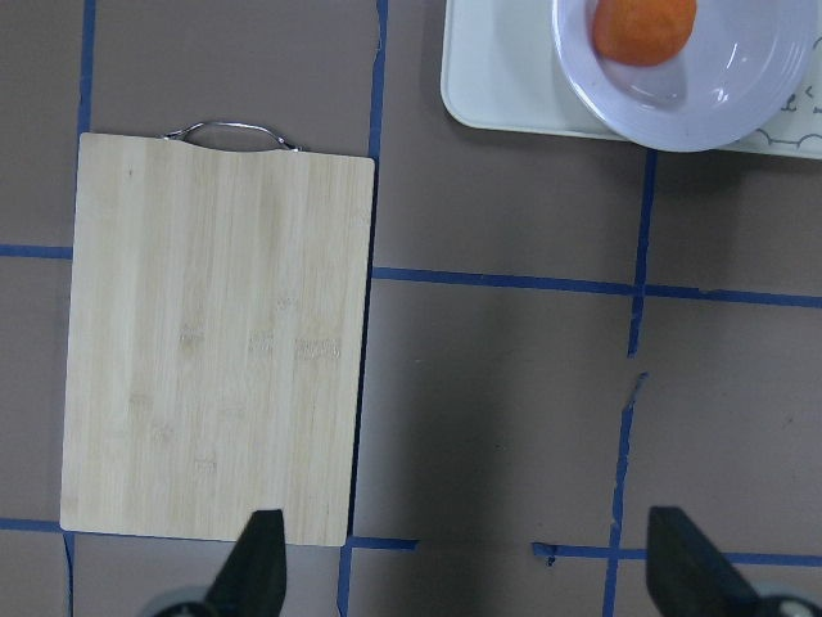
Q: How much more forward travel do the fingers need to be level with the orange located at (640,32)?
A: 32.0 centimetres
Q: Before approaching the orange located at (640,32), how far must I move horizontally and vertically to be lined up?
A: 15.6 centimetres right, then 23.4 centimetres up
